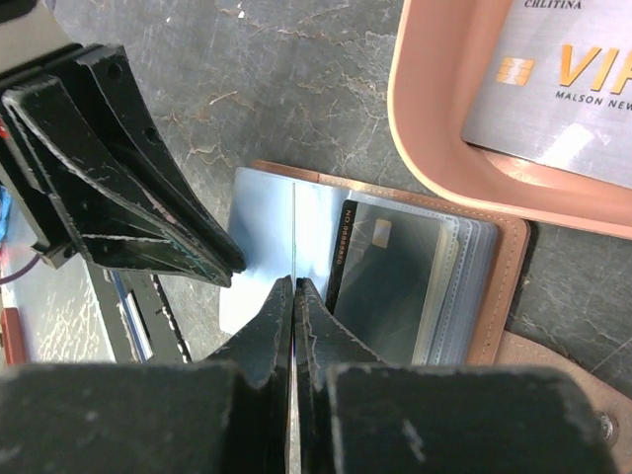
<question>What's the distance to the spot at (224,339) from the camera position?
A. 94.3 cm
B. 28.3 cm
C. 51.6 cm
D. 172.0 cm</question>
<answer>B. 28.3 cm</answer>
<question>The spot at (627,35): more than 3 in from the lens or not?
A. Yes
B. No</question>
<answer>A. Yes</answer>
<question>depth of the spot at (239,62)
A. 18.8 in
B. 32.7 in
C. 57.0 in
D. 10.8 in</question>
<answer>D. 10.8 in</answer>
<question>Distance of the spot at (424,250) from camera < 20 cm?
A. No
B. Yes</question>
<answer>B. Yes</answer>
